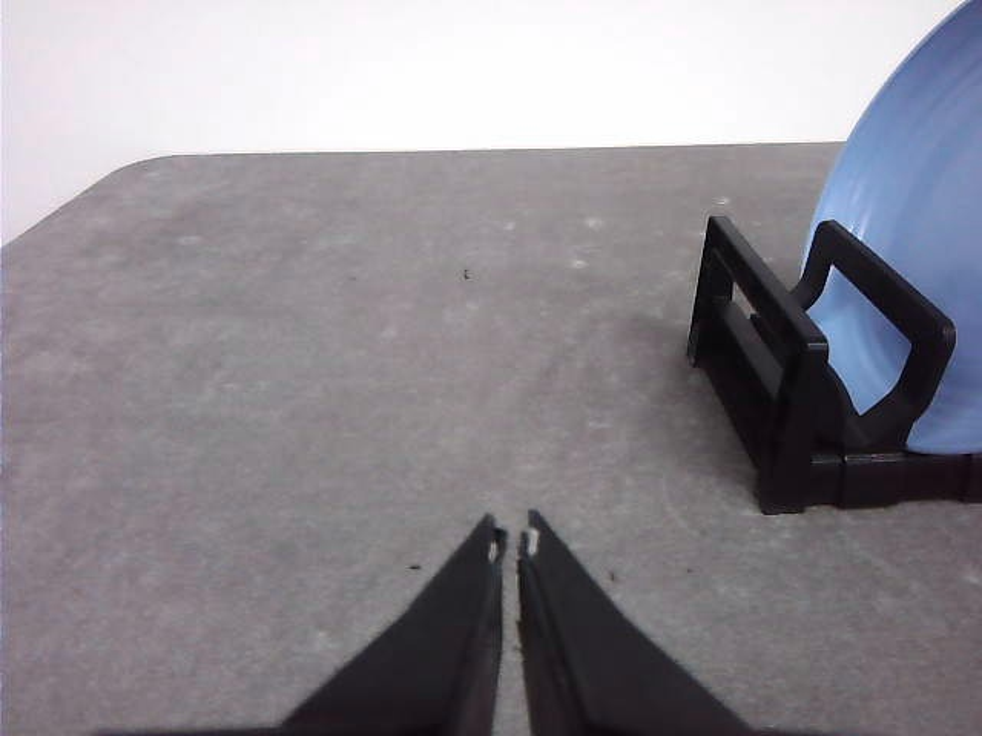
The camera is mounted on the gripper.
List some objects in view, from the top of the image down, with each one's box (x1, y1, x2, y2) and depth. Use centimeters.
1. blue plate: [810, 0, 982, 454]; 34.9 cm
2. black dish rack: [687, 216, 982, 514]; 31.4 cm

